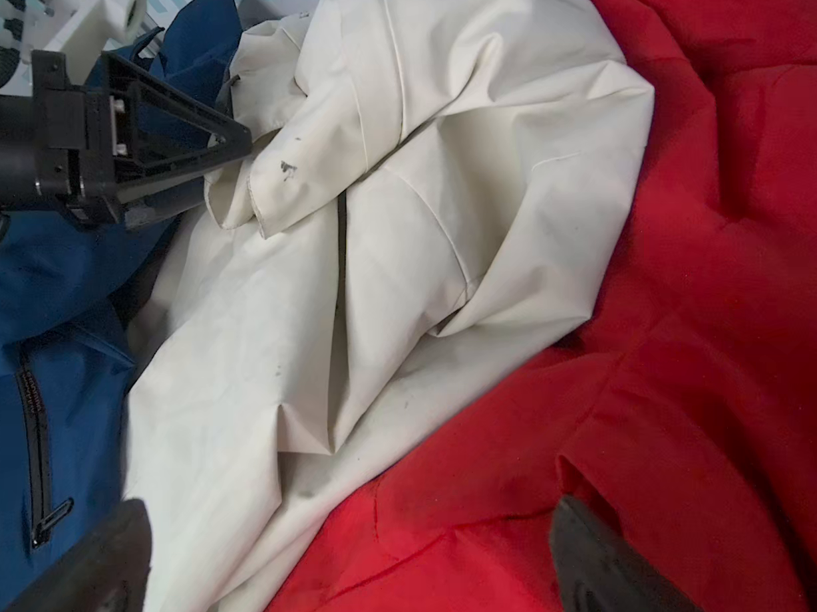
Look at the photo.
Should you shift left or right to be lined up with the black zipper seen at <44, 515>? Left.
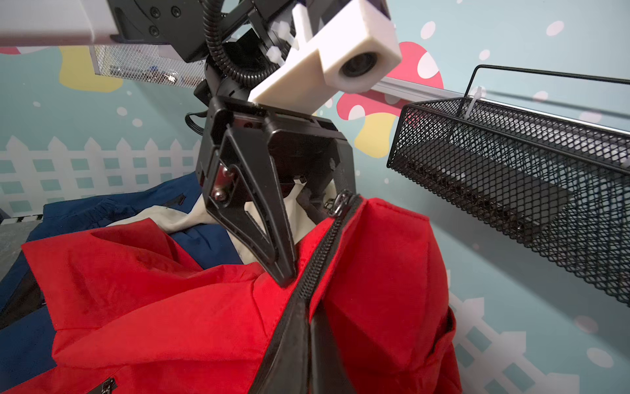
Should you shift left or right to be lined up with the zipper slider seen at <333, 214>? Right.
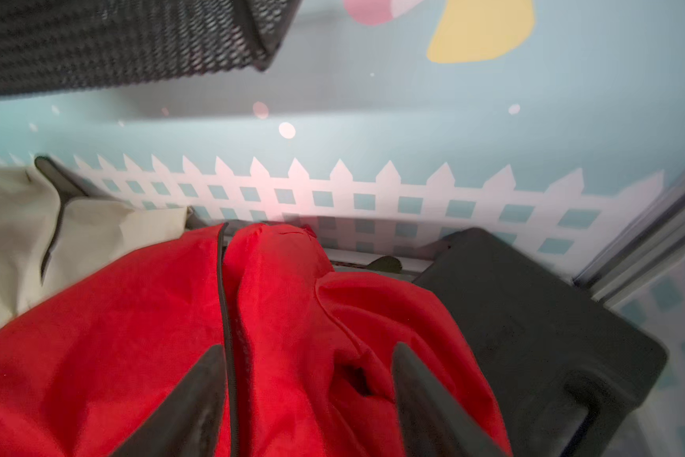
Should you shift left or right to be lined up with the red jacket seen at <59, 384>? Left.
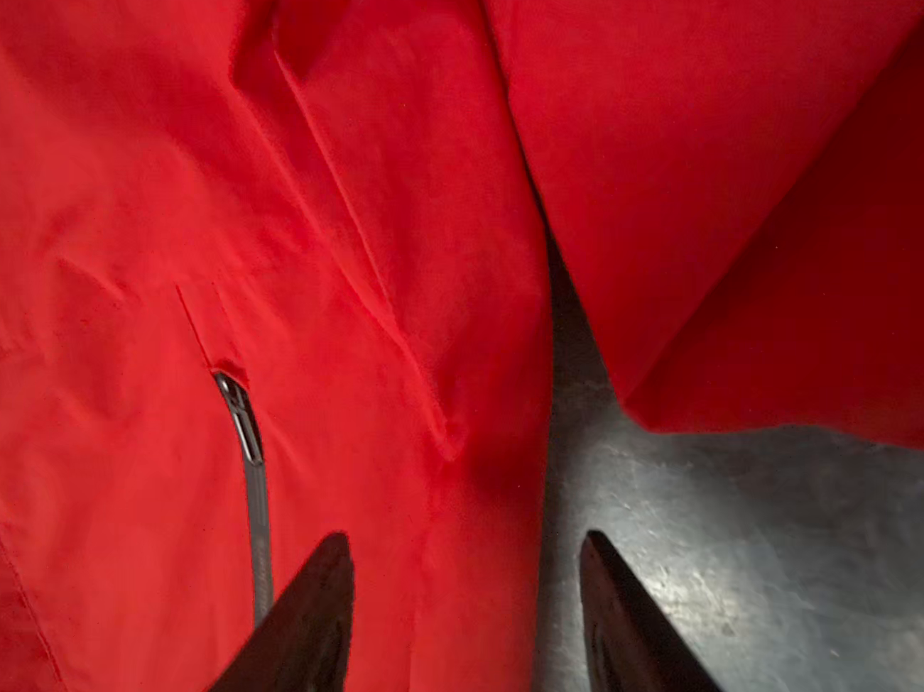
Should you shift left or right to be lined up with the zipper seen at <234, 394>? Left.
